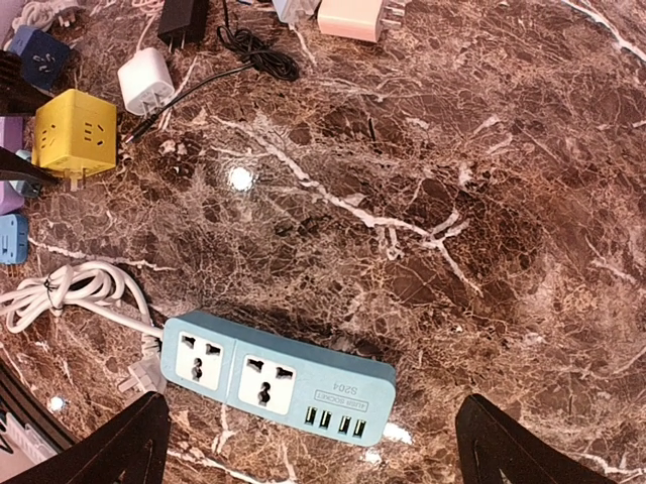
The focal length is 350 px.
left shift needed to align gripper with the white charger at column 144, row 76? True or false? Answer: True
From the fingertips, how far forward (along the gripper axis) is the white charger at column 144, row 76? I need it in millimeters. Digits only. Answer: 206
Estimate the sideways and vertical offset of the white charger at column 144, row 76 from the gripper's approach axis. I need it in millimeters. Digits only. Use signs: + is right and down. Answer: (-137, -108)
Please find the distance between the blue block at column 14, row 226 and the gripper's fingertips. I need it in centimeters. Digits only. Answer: 39
